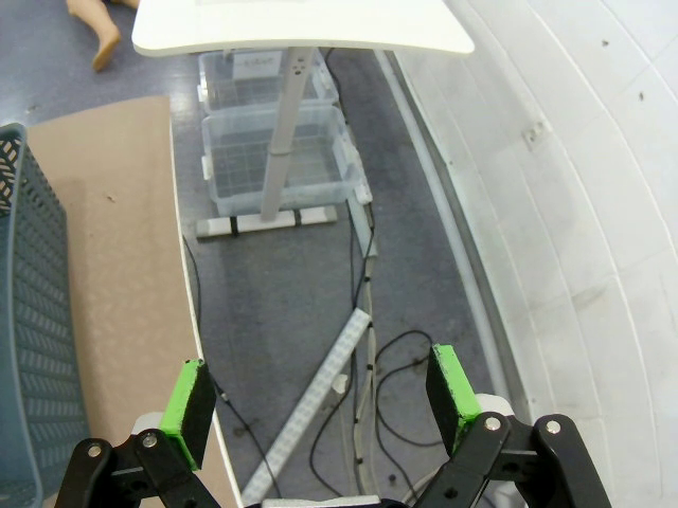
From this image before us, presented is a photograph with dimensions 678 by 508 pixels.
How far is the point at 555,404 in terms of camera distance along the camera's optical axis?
43.58 inches

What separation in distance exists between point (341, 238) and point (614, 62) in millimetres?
1066

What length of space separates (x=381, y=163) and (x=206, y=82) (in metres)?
0.809

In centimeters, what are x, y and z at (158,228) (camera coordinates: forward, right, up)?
(35.6, -17.9, 3.6)

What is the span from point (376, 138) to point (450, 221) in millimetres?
479

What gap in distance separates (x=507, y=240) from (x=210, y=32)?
1.142 m

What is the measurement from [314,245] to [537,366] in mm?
902

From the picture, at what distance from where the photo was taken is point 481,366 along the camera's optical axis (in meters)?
1.337

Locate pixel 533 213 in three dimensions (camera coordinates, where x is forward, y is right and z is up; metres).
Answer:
(1.126, 0.626, 0.165)

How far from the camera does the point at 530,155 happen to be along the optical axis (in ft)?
3.564

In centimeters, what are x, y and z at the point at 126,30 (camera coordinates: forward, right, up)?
(154.0, -111.2, 123.2)

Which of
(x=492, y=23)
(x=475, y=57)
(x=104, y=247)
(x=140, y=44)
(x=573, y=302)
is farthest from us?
(x=475, y=57)

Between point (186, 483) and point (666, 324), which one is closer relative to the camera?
point (186, 483)

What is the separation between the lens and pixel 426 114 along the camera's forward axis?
1603 mm

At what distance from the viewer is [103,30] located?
1283 millimetres

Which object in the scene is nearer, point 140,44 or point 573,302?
point 140,44

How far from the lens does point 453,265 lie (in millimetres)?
1454

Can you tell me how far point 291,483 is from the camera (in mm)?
1070

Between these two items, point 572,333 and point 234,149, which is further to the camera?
point 234,149

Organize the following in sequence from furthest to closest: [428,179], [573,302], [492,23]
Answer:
[428,179] → [492,23] → [573,302]

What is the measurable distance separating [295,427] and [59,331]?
96.6 centimetres

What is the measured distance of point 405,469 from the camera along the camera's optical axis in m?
1.154

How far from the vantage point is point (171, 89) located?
1471 mm
